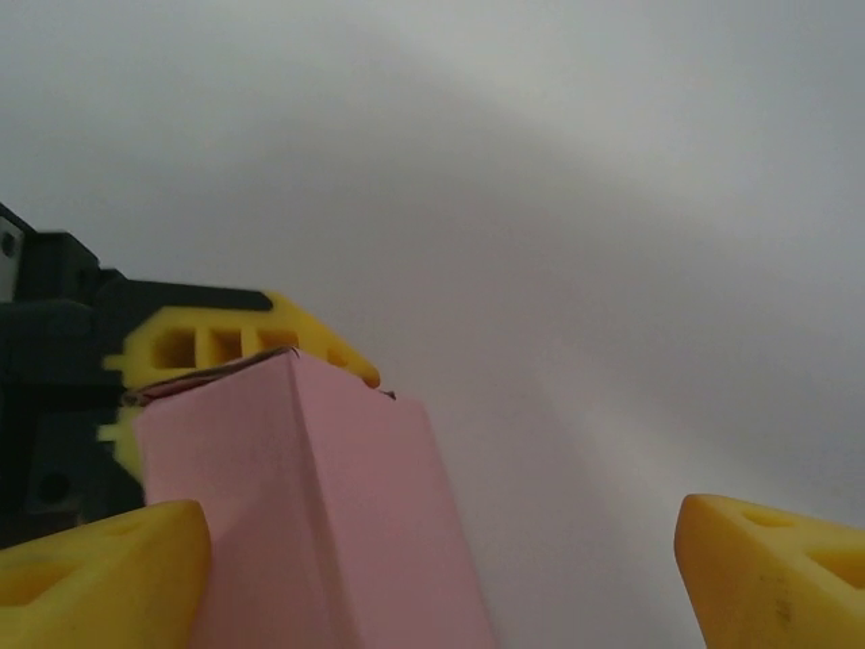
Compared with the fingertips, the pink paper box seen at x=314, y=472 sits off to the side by 2.2 cm to the left.
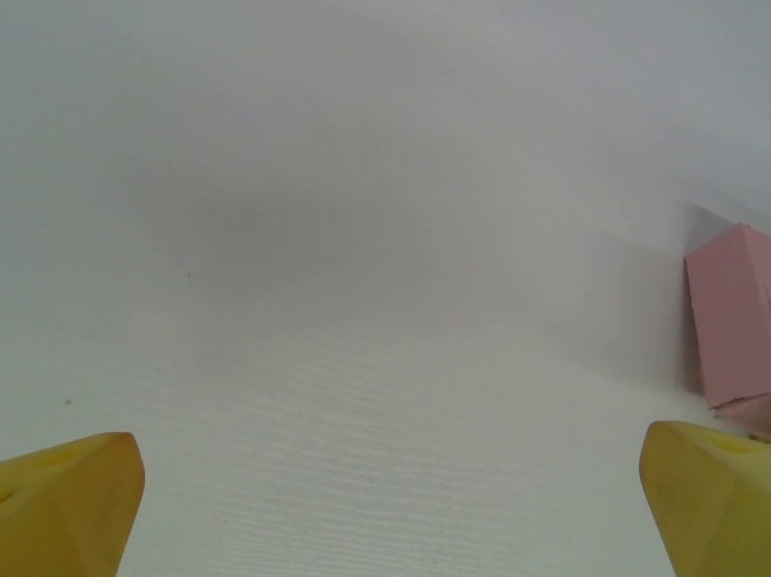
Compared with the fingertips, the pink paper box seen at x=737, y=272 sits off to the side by 20.8 cm to the right.
